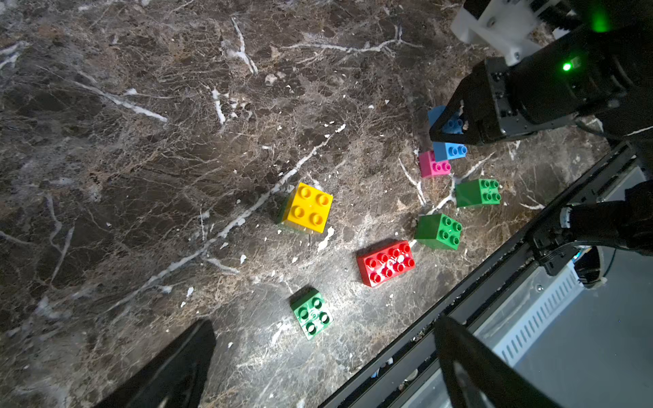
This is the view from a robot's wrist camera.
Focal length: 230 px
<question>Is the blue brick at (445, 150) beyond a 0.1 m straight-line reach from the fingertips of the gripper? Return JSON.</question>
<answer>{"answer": true}</answer>
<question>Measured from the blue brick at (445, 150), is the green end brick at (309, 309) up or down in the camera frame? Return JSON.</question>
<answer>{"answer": "down"}</answer>
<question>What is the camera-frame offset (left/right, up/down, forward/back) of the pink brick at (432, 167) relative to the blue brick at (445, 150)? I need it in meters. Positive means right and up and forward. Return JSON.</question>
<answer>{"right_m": -0.004, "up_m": -0.016, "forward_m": 0.026}</answer>
